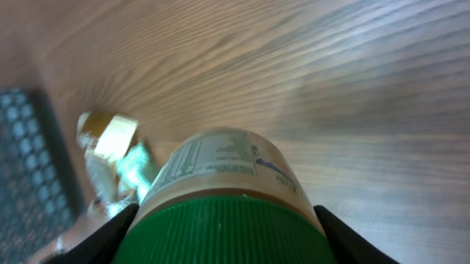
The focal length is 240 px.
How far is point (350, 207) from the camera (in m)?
0.24
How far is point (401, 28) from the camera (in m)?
0.18
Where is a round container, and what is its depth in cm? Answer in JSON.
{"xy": [225, 213], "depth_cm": 6.2}
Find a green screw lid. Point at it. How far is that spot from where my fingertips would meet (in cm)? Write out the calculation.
Where the fingertips would meet: pixel (232, 218), depth: about 9.5 cm
Green screw lid: pixel (214, 229), depth: about 5.8 cm
Ahead = object depth - fingertip depth = 5.8 - 9.5 = -3.7 cm
Right of the fingertips: about -0.4 cm
Down from the fingertips: about -1.1 cm
Total distance = sqrt(ahead^2 + right^2 + down^2) = sqrt((-3.7)^2 + (-0.4)^2 + (-1.1)^2) = 3.9 cm
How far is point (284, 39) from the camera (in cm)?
23.0
